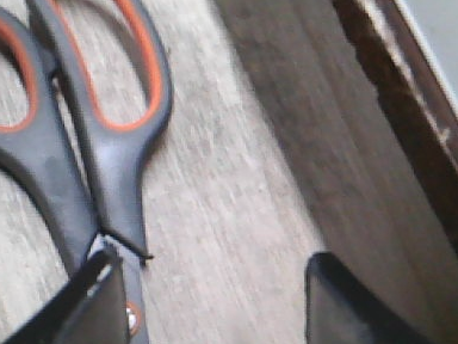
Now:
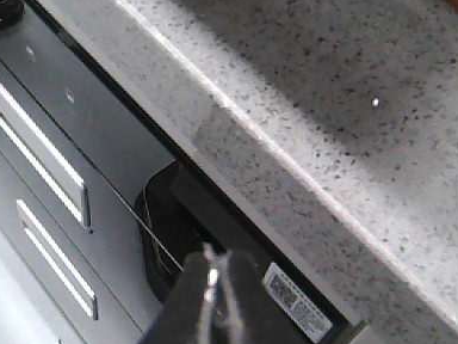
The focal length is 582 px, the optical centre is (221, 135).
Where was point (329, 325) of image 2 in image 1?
out of view
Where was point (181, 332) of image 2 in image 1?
on the gripper
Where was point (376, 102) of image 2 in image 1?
out of view
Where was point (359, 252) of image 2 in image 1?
out of view
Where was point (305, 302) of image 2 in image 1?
out of view
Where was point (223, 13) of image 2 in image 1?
out of view
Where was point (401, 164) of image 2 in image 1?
out of view
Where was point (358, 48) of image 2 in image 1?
out of view
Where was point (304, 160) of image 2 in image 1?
out of view
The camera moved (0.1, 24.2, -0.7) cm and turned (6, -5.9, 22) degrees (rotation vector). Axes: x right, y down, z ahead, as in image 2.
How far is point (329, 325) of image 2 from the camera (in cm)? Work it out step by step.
Same point in image 1: out of view, so can't triangulate
Depth by eye: about 27.5 cm
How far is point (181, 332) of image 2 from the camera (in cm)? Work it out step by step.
Same point in image 1: it moves with the camera, so can't triangulate
Depth by eye: about 8.3 cm
